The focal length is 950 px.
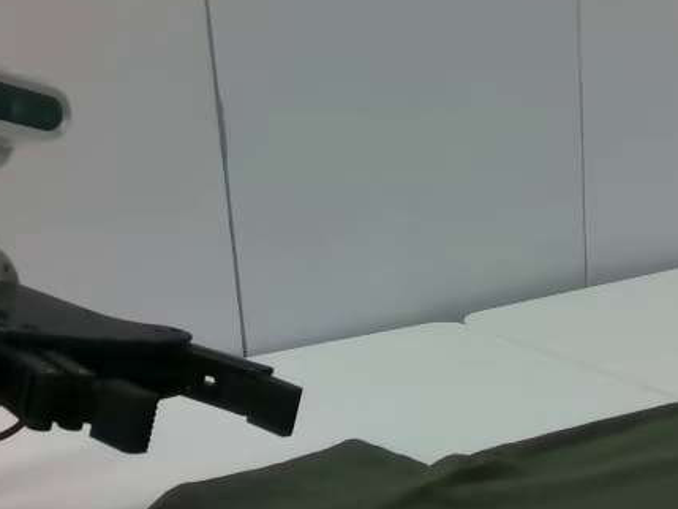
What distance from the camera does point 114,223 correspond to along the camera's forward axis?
816 millimetres

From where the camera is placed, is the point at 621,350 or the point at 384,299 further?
the point at 384,299

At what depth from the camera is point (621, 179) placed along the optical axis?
40.47 inches

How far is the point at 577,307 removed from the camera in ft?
3.081

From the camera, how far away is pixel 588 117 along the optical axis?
0.998m

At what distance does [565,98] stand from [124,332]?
656mm

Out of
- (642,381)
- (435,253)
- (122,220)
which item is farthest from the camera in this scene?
(435,253)

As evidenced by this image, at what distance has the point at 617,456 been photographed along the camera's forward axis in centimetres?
56.0

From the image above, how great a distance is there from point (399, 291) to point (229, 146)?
22.0 centimetres

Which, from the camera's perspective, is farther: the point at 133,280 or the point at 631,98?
the point at 631,98

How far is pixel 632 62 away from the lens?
1.008 metres

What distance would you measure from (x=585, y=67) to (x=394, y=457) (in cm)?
56.0

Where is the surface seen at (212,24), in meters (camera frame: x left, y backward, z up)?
(0.108, -0.827, 0.196)

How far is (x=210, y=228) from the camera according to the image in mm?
849

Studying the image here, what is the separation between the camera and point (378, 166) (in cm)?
90.7

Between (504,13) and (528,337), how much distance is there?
0.324 m

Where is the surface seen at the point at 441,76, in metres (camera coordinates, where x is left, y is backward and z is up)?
(-0.099, -0.920, 0.171)

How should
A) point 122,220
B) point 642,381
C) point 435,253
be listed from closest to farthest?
point 642,381 → point 122,220 → point 435,253

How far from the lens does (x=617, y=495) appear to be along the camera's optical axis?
0.506m

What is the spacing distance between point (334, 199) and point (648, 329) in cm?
30.7

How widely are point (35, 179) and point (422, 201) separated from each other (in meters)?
0.356

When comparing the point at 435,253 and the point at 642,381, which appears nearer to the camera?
the point at 642,381

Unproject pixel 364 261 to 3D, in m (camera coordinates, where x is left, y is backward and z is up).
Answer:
(-0.024, -0.913, -0.007)
